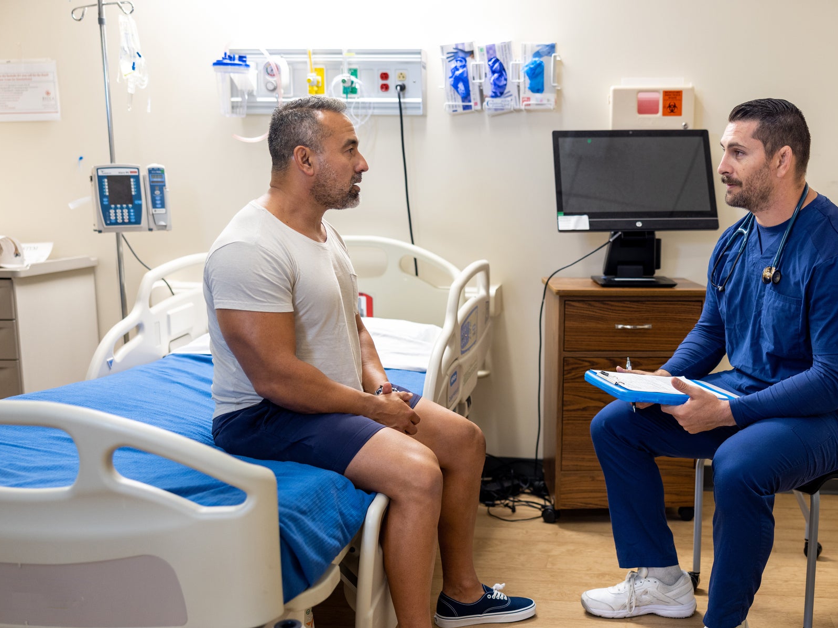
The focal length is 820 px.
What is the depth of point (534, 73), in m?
2.971
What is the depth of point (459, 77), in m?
2.986
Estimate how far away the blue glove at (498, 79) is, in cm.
297.9
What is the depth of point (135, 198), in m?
2.859
